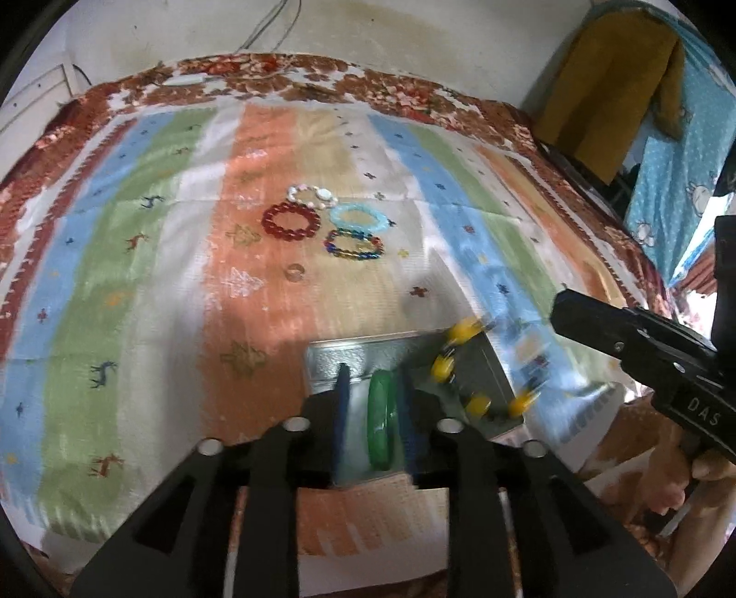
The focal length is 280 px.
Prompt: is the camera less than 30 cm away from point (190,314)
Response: Yes.

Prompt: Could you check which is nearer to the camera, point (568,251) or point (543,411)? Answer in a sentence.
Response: It's point (543,411).

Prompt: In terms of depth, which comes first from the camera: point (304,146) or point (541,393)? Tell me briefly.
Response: Going with point (541,393).

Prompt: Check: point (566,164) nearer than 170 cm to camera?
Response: Yes.

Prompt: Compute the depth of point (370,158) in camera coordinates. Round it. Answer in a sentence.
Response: Point (370,158) sits about 47 cm away.

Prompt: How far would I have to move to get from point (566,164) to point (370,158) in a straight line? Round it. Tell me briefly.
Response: 103 cm or so.

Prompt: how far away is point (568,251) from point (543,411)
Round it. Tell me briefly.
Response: Somewhere around 45 cm.

